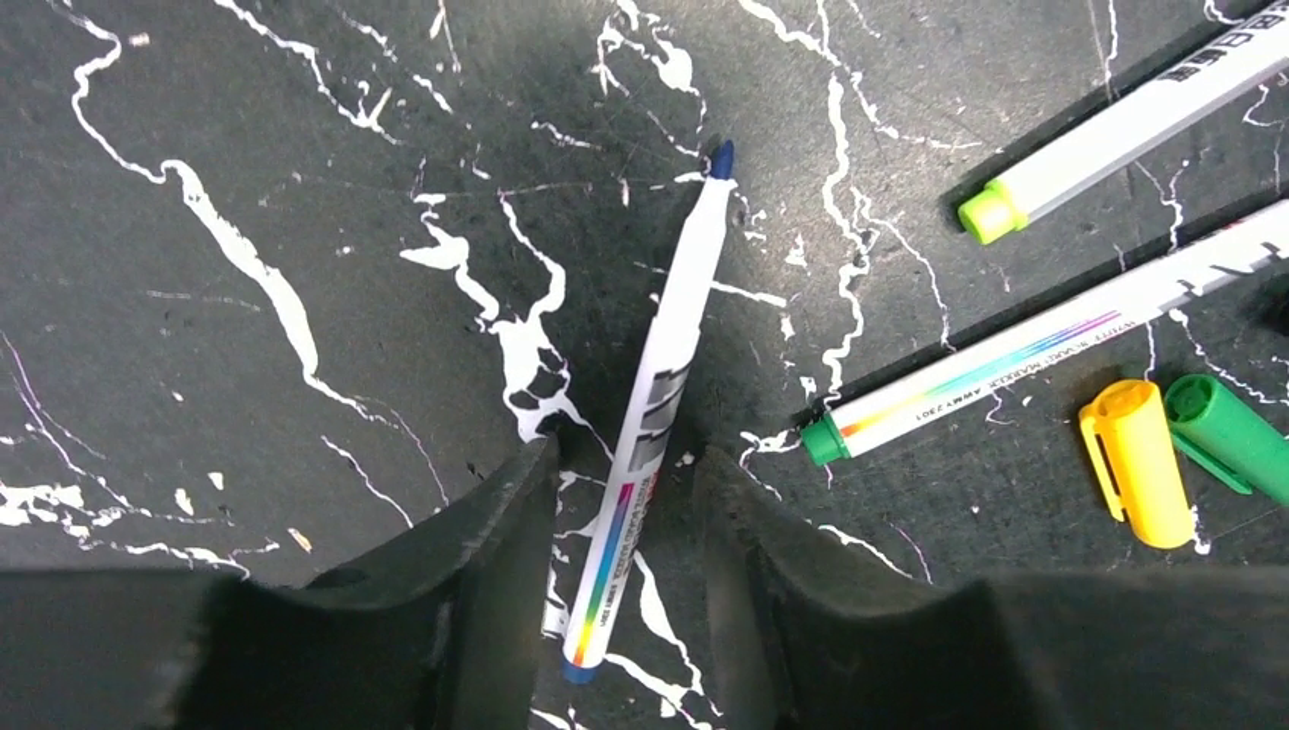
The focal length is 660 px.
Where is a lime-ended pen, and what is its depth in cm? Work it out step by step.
Location: (1125, 130)
Edge pixels: (1118, 100), (1149, 149)
Span in pixels = √((1149 - 1118)² + (149 - 100)²) = 58 px
Real span ≈ 1.0 cm
Depth = focal length × real span / span in pixels = 660 × 1.0 / 58 = 11.4 cm
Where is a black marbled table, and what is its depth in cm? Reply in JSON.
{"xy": [228, 228], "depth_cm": 13.0}
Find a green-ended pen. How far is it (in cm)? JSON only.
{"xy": [1049, 342], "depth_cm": 12.8}
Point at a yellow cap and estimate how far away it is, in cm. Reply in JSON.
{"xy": [1133, 464], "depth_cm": 13.7}
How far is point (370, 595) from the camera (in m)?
0.063
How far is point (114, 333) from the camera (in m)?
0.140
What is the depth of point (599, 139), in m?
0.122
